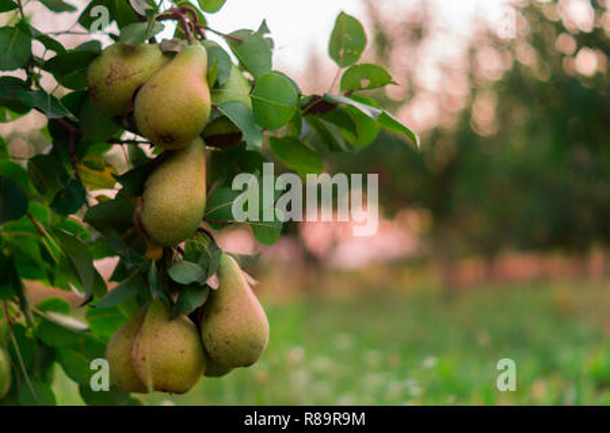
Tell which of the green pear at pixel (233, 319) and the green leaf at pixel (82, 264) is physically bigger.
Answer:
The green pear.
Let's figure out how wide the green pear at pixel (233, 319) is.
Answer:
5.2 centimetres.
